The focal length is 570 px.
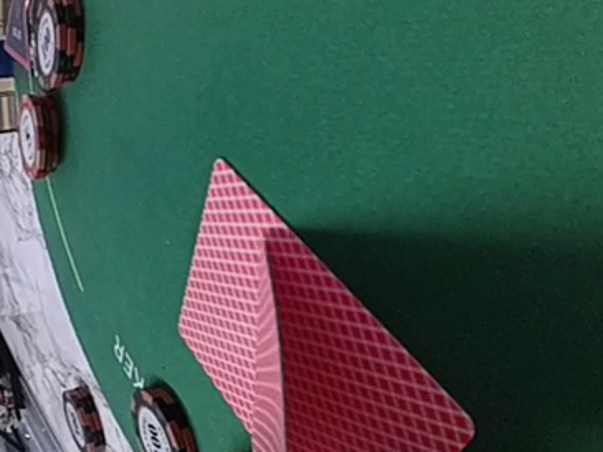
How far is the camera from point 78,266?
245 millimetres

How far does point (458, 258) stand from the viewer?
9.0 centimetres

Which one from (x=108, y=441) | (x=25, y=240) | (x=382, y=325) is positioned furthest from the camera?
(x=25, y=240)

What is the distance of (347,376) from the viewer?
0.371 feet

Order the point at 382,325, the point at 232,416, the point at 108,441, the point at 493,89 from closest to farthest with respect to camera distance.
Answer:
the point at 493,89
the point at 382,325
the point at 232,416
the point at 108,441

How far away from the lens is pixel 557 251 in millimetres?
76

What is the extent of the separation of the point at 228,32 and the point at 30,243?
257mm

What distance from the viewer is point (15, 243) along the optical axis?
0.371 meters

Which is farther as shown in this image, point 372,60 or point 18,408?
point 18,408

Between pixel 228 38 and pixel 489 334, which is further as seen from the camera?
pixel 228 38

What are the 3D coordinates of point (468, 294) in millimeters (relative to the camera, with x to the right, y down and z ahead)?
(27, 11, 89)

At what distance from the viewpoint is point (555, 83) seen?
72mm

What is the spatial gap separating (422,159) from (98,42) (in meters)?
0.146

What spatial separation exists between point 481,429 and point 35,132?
8.46 inches

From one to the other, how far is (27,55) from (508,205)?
23.2 centimetres

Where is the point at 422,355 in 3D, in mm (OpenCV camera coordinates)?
(22, 23, 99)

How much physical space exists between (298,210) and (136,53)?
86 mm

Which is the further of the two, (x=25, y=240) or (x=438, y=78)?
(x=25, y=240)

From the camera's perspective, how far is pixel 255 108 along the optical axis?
0.125 meters

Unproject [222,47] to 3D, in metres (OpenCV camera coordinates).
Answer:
(-0.019, -0.043, 0.131)

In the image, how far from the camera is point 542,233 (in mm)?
78

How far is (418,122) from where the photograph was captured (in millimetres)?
92

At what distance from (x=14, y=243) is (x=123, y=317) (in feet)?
0.718
